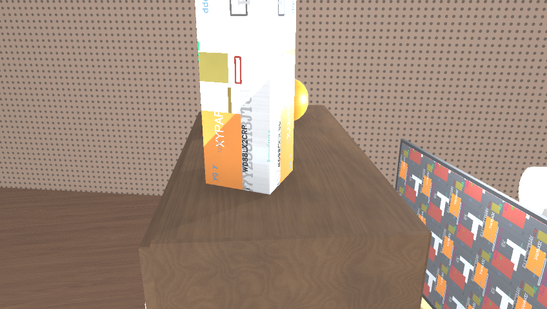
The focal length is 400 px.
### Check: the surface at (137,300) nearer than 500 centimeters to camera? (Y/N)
Y

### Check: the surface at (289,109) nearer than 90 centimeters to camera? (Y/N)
Y

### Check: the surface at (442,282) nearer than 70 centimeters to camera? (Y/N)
N

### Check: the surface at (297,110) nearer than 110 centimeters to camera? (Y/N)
Y

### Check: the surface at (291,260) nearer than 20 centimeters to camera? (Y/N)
N

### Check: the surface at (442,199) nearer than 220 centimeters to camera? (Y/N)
Y

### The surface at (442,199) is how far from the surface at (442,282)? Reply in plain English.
Estimated: 19.5 centimeters.

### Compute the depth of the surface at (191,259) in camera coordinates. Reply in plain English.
Depth: 31.0 centimeters.

